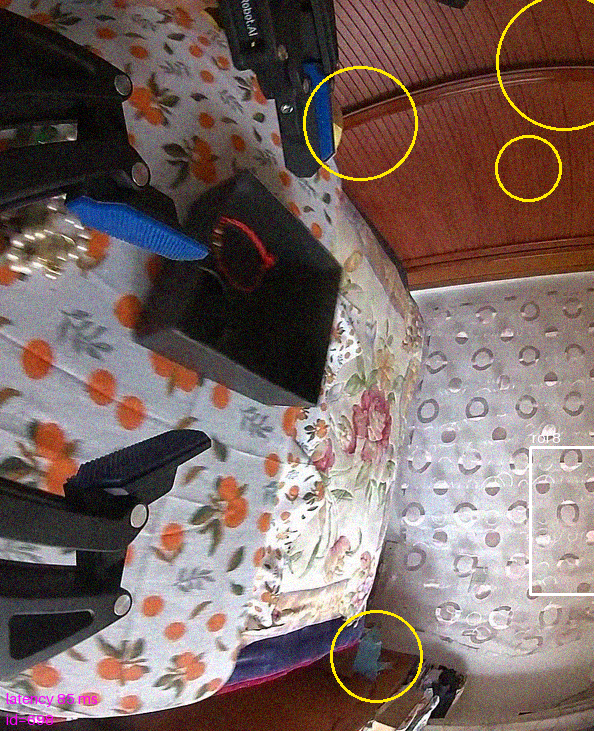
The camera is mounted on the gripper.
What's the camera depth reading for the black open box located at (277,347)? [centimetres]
26.5 centimetres or so.
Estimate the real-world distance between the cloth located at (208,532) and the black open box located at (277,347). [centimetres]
Approximately 15.8 centimetres.
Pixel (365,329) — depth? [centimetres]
Depth: 102.9 centimetres.
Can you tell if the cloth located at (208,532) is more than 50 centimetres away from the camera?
no
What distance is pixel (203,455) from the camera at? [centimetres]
Pixel (203,455) sits about 22.2 centimetres away.
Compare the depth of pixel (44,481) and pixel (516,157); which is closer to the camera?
Pixel (44,481) is nearer the lens.
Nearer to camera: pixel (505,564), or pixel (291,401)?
The nearer one is pixel (291,401).
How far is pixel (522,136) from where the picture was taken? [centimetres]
About 58.6 centimetres.
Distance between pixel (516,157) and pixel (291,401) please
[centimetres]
I get 102.0 centimetres.
